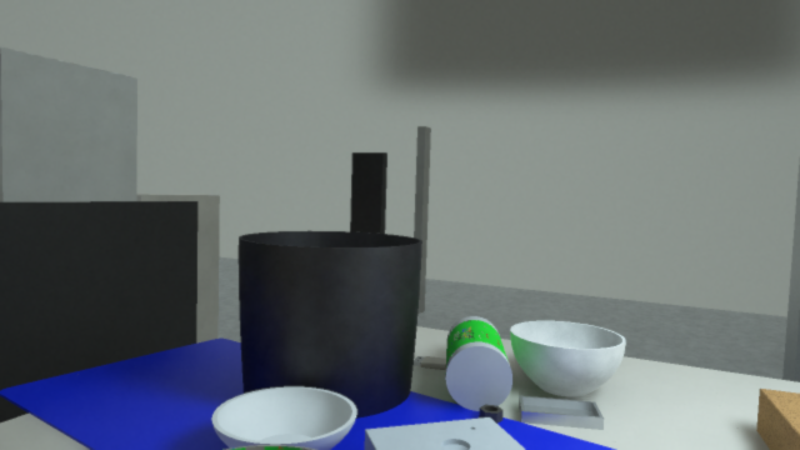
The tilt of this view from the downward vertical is 86 degrees.
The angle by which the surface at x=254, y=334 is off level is 87 degrees.
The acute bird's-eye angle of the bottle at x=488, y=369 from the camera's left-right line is 85 degrees.
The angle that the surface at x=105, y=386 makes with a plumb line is 90 degrees.
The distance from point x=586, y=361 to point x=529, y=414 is 8.6cm.
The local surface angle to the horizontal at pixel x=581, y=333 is 83 degrees.
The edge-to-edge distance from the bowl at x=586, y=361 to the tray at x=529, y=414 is 2.0cm.
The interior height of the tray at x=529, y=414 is 0.8cm.
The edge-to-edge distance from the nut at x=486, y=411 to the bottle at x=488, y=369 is 0.8cm.
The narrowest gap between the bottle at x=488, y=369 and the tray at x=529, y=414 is 1.5cm.
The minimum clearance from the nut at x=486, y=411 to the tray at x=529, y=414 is 1.8cm.
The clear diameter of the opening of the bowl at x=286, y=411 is 10.4cm.
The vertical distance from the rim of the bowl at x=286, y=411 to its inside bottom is 3.0cm.
